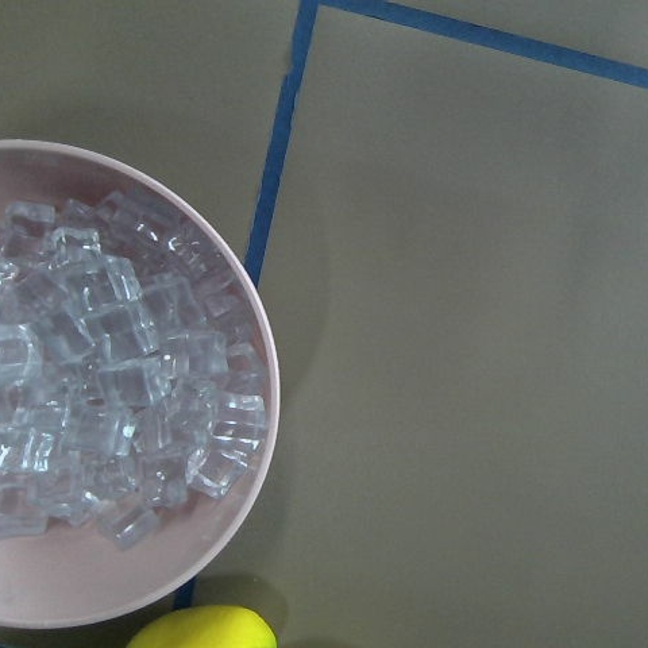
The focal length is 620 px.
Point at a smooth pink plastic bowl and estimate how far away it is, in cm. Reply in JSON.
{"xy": [66, 577], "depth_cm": 29.1}
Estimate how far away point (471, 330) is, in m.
0.357
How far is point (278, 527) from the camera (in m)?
0.362
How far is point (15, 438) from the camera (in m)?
0.291
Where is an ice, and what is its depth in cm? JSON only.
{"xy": [189, 351], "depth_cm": 29.2}
